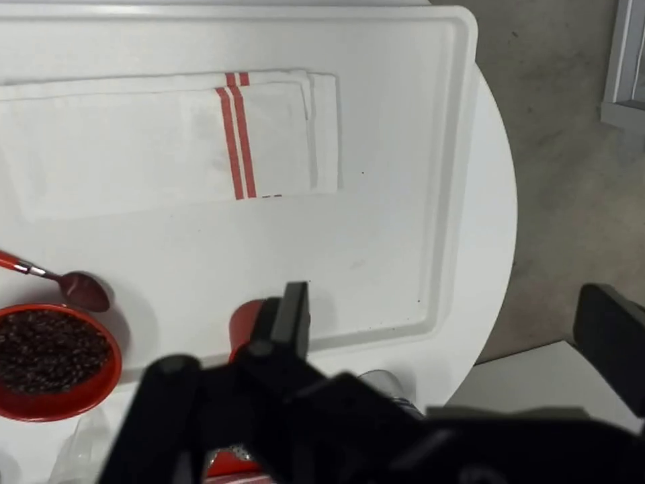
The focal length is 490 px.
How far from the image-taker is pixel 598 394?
5.374 ft

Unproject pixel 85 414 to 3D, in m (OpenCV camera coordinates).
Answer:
(-0.300, 0.220, 0.644)

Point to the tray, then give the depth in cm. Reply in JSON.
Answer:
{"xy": [380, 255], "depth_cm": 66.0}

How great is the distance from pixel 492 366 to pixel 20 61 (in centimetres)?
180.0

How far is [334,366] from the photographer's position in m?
0.721

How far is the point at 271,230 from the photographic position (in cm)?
60.5

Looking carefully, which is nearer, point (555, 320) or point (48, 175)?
point (48, 175)

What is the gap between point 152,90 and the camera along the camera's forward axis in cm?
51.5

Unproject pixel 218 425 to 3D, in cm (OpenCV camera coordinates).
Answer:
(-2.3, 4.1, 11.2)

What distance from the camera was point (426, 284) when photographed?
700mm

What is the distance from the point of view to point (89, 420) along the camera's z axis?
647mm

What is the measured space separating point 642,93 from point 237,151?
1.542 metres

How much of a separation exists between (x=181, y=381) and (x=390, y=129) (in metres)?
0.529

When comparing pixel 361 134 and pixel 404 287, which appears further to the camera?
pixel 404 287

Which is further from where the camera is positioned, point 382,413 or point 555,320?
point 555,320

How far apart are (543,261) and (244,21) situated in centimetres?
157.4

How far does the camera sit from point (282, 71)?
0.537 meters

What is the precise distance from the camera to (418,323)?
0.721 m
